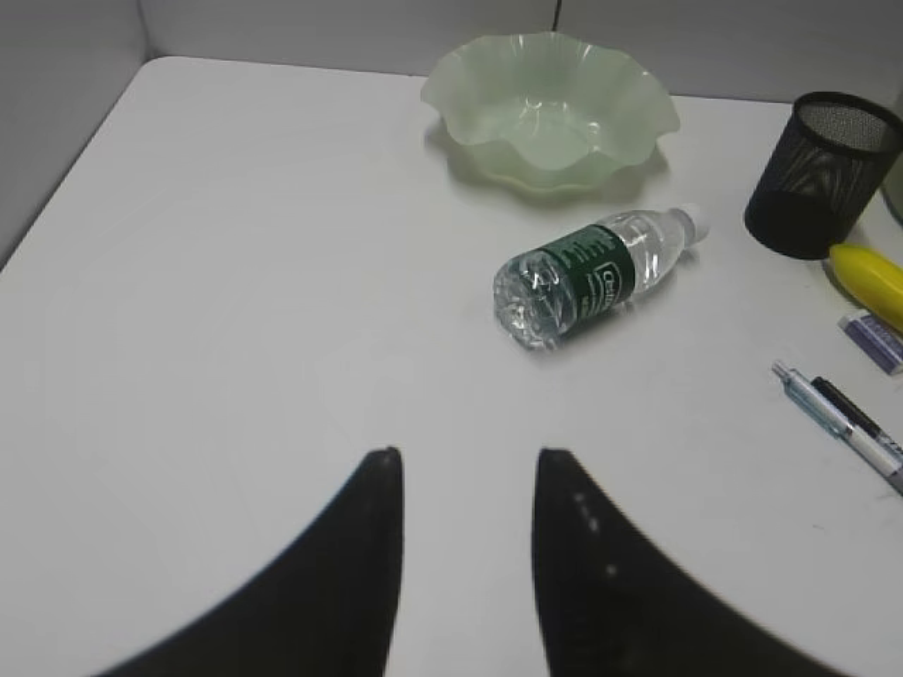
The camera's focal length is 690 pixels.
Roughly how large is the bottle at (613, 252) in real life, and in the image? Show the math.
Physical span ≈ 17.1 cm
Opposite edges: (501, 322), (692, 204)
Span in the image = √((692 - 501)² + (322 - 204)²) = 225 px
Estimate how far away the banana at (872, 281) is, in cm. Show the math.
Physical span ≈ 3.3 cm
Opposite edges: (859, 299), (888, 261)
Span in the image = √((888 - 859)² + (299 - 261)²) = 48 px
Distance = focal length × physical span / span in the image = 690 × 3.3 / 48 = 47.4 cm
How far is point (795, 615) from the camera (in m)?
0.36
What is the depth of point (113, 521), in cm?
37.0
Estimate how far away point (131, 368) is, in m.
0.44
